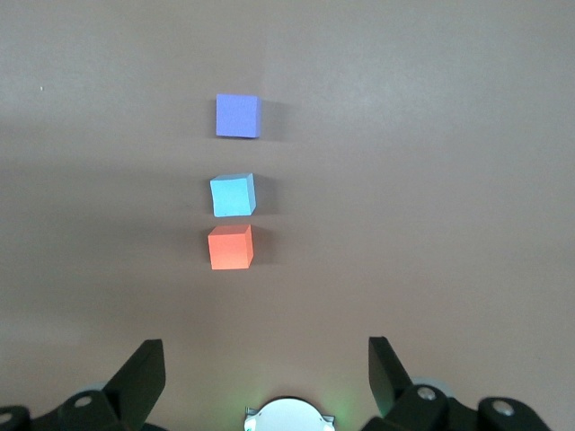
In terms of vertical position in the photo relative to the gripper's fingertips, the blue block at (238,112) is further up.
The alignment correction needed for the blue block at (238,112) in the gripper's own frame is 6.1 centimetres to the left and 17.2 centimetres up.
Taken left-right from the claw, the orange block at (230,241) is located 8.2 centimetres to the left.
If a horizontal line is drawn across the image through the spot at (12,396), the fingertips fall above it.
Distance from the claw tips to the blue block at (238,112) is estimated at 41.5 centimetres.
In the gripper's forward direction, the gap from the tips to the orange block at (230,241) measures 40.5 centimetres.
